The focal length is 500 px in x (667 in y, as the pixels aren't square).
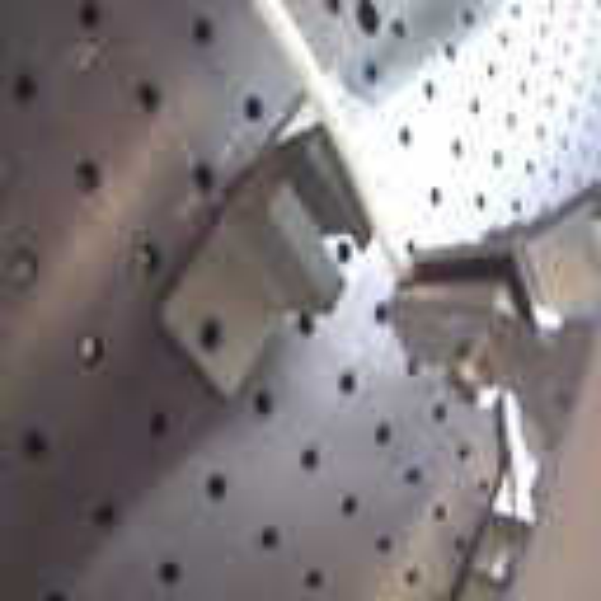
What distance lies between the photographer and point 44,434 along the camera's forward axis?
0.11 metres

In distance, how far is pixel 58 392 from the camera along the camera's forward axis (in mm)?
116

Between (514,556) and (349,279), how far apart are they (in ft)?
0.54

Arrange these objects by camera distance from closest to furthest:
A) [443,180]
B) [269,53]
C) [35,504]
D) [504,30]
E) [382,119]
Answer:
1. [35,504]
2. [269,53]
3. [382,119]
4. [443,180]
5. [504,30]

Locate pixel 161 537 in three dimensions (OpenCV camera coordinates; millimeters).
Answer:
(-41, 51, 133)

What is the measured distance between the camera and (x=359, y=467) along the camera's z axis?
0.576ft

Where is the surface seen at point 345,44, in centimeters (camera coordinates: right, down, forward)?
(1.4, -7.0, 16.7)

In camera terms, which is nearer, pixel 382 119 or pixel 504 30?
pixel 382 119

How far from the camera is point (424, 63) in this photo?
191 millimetres

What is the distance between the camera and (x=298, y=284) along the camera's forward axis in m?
0.13

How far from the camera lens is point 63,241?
0.12 m

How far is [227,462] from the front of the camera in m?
0.14

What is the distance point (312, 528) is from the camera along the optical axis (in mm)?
164

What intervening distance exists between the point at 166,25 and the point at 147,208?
0.04 metres

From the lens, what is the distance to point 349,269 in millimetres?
171

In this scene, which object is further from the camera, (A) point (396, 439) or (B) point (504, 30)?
(B) point (504, 30)

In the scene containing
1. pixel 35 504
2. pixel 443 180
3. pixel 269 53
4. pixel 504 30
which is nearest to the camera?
pixel 35 504

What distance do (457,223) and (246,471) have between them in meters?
0.12

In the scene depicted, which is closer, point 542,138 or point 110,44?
point 110,44

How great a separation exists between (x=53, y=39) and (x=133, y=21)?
0.076ft

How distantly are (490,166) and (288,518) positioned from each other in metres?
0.15

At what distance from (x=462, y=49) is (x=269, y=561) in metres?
0.18

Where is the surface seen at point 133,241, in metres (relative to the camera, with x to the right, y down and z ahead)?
(-0.046, -0.013, 0.127)
